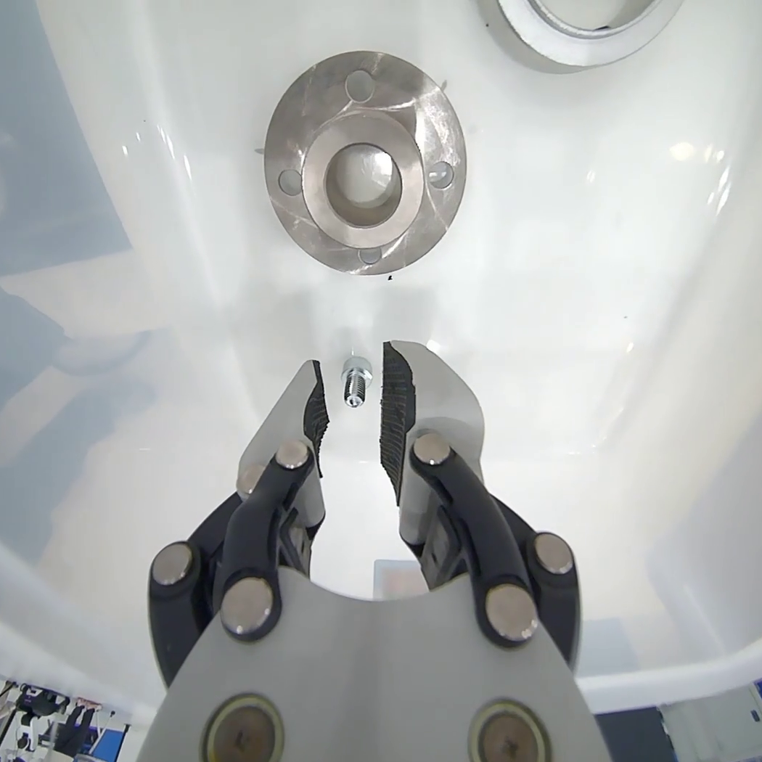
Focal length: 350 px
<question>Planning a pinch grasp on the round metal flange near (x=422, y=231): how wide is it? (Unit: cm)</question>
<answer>5.5 centimeters</answer>
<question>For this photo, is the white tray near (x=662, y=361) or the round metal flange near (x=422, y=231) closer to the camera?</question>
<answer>The round metal flange</answer>
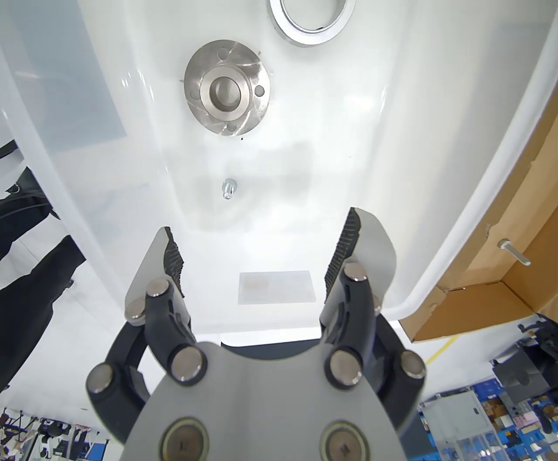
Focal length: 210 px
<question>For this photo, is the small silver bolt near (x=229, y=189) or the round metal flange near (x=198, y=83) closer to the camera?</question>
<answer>The round metal flange</answer>
